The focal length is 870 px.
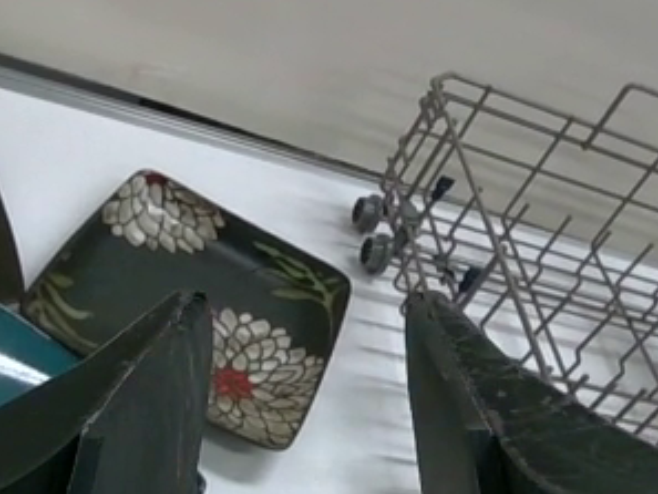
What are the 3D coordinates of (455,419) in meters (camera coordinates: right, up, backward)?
(0.013, -0.018, -0.090)

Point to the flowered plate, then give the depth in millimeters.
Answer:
(255,309), 627 millimeters

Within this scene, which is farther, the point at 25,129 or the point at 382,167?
the point at 382,167

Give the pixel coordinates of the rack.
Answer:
(574,242)

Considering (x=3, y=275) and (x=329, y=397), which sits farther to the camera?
(x=329, y=397)

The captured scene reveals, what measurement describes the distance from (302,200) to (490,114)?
188 mm

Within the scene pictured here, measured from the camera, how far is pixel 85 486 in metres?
0.079

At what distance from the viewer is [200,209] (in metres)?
0.660

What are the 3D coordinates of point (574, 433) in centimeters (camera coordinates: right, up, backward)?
(2.4, -1.8, -8.4)

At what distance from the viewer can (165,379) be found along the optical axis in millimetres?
111

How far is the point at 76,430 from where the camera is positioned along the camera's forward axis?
0.087 meters

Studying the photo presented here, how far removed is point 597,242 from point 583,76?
0.617 ft

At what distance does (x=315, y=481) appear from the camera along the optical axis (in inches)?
21.84

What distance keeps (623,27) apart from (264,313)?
0.457 meters

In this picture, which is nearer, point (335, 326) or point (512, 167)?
point (335, 326)

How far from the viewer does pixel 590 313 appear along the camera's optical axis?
83.5cm

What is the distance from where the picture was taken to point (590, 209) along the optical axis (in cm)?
96.4

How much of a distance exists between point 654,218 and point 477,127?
0.268m

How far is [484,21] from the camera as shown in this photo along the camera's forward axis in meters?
0.787
